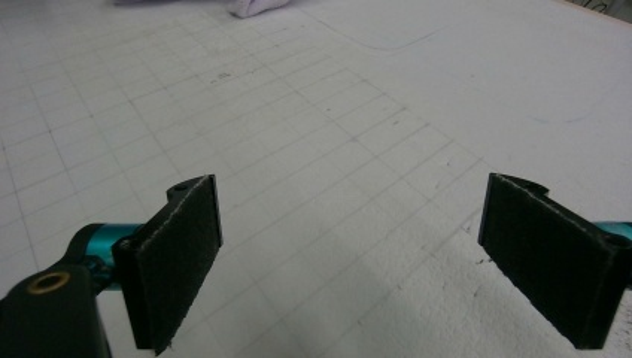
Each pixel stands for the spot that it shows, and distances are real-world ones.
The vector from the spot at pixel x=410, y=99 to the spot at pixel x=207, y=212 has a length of 0.175 m.
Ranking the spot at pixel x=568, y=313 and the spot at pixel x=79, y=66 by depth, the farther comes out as the spot at pixel x=79, y=66.
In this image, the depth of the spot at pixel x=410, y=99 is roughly 0.223 m.
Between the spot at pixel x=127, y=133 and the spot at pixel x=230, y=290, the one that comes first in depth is the spot at pixel x=230, y=290.
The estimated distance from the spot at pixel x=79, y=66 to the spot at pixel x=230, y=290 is 0.204 m.
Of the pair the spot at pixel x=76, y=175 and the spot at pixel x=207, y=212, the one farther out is the spot at pixel x=76, y=175.
